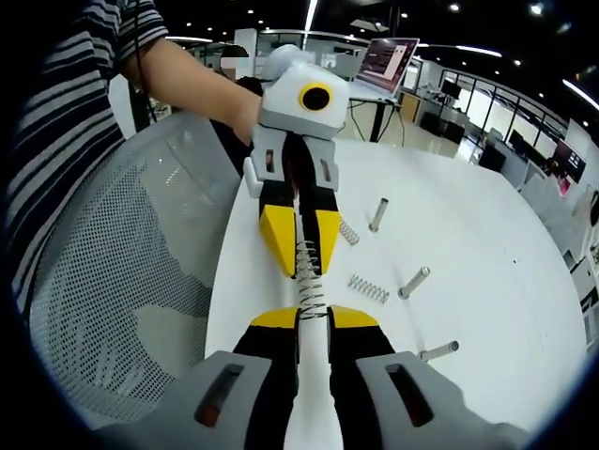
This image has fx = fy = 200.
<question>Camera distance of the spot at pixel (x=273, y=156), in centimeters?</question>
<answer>It's about 15.2 centimeters away.</answer>
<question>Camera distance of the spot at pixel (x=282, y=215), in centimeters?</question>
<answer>It's about 13.2 centimeters away.</answer>
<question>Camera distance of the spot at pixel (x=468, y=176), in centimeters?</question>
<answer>It's about 51.0 centimeters away.</answer>
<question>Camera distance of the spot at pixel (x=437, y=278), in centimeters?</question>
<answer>It's about 23.2 centimeters away.</answer>
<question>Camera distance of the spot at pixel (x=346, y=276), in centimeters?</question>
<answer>It's about 23.7 centimeters away.</answer>
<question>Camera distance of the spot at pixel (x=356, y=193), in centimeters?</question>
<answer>It's about 36.1 centimeters away.</answer>
